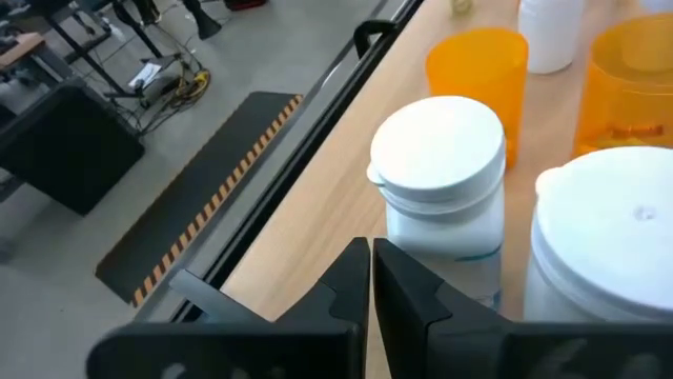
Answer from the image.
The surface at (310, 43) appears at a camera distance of 2.6 m.
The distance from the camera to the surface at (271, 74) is 2.5 m.
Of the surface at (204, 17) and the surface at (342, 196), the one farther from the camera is the surface at (204, 17).
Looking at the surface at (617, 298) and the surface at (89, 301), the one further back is the surface at (89, 301).
